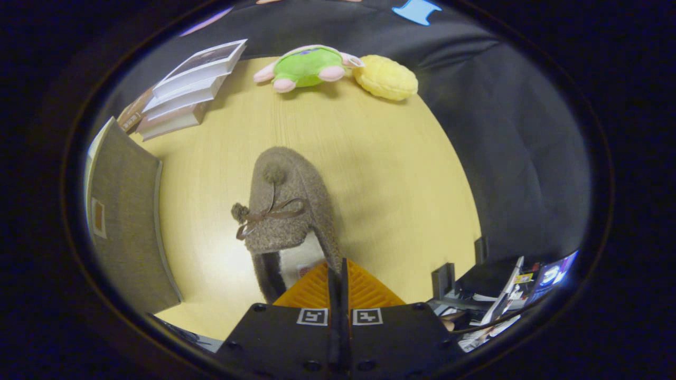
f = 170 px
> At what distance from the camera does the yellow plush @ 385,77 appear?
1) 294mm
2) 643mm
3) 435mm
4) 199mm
1) 294mm
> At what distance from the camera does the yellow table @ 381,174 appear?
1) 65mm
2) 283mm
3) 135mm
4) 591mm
2) 283mm
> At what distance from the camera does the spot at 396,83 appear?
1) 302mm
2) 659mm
1) 302mm
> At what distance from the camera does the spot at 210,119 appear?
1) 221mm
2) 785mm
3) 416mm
1) 221mm
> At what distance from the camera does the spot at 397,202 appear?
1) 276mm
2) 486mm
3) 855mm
1) 276mm
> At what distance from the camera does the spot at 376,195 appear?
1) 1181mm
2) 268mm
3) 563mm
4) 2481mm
2) 268mm
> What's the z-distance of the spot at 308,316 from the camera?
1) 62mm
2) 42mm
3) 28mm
1) 62mm
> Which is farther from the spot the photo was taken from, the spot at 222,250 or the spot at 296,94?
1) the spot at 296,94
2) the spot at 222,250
1) the spot at 296,94
